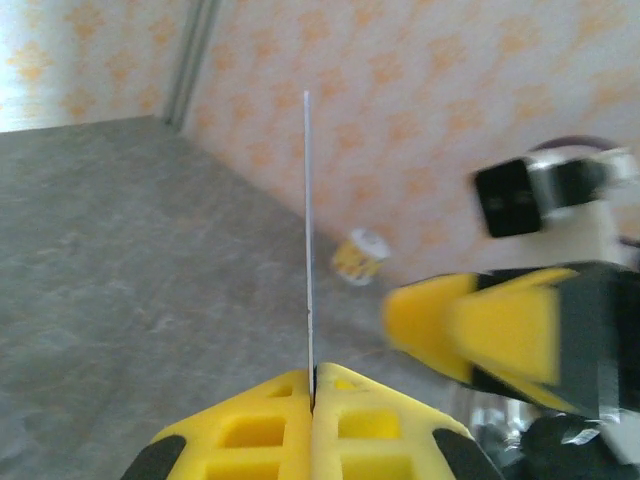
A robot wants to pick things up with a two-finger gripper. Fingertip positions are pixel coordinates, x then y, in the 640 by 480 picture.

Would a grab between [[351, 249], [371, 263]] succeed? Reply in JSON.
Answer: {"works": false, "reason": "too_narrow"}

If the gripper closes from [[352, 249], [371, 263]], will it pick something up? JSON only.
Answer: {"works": false, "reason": "too_narrow"}

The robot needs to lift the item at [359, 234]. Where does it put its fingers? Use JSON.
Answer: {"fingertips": [[338, 241], [384, 272]]}

